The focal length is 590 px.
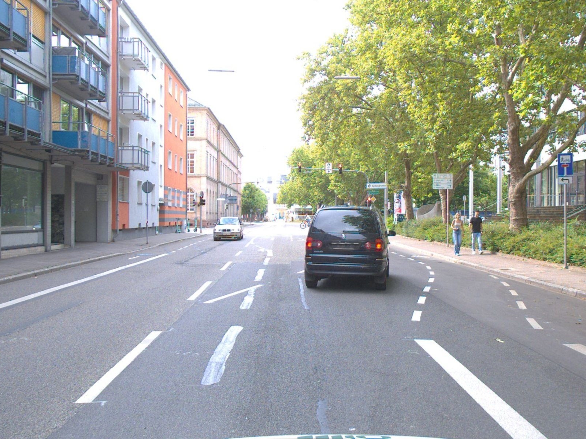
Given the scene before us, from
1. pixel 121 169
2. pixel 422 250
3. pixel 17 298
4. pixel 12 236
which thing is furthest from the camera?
pixel 121 169

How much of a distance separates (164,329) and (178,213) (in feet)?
138

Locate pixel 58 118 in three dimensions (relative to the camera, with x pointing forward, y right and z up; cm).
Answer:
(2413, -944, 387)

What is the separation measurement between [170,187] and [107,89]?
64.3ft

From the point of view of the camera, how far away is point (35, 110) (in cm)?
2211

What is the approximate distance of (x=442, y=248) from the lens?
27.4 meters

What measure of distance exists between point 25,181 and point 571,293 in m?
19.3

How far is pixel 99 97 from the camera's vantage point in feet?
84.9

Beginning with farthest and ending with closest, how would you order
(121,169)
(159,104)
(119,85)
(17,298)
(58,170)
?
(159,104) > (119,85) > (121,169) > (58,170) > (17,298)

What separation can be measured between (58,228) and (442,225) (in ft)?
65.2

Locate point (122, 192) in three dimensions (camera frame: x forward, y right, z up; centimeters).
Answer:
(3365, -961, 142)

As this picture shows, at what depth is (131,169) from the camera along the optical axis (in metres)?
33.6

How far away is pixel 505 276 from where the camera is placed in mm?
16313

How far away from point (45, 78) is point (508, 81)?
1785cm

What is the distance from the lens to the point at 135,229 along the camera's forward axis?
36070 mm

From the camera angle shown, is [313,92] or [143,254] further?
[313,92]

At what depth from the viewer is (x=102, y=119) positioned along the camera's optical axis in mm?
29838

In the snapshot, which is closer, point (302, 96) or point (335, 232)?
point (335, 232)

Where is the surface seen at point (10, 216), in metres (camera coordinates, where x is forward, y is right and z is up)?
(22.75, -10.68, 0.11)

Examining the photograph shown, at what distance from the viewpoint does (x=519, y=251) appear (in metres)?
21.1

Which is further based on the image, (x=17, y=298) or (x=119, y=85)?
(x=119, y=85)

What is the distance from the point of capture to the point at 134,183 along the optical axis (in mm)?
35218

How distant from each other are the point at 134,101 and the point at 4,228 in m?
11.4
